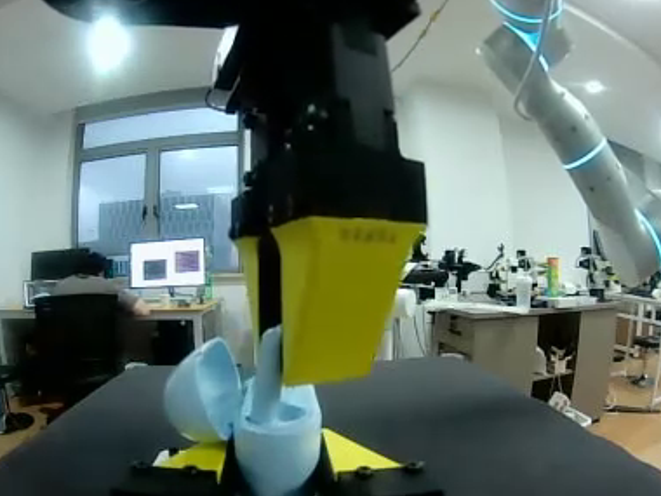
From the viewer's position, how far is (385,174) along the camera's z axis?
0.07 metres

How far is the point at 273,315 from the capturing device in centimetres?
9.9

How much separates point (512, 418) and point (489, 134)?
3019 millimetres

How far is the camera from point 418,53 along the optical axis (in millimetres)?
2432

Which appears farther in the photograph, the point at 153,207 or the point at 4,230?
the point at 153,207

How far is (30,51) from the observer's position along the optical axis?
1590 millimetres

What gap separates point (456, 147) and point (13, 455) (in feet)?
10.30

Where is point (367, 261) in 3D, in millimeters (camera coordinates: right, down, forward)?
(7, 3, 68)

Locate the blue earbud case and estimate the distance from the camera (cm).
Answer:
(273, 458), 9.2 cm

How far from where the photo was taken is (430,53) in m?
2.42

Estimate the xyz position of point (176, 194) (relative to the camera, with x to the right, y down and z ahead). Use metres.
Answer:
(-1.283, -0.484, 2.890)

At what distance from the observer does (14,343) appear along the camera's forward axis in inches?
70.36

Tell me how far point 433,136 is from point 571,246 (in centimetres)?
163.8

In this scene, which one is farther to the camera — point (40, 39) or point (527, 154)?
point (527, 154)

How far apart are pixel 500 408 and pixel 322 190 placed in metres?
0.48

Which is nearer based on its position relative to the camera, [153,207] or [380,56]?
[380,56]

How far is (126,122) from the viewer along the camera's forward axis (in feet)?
9.43

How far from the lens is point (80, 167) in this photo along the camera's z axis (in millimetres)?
2807
